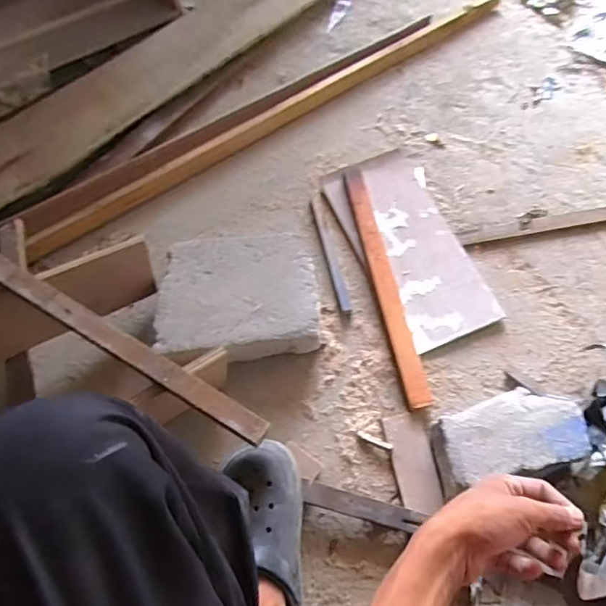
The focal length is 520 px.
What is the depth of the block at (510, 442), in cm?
75.0
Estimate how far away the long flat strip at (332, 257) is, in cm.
93.4
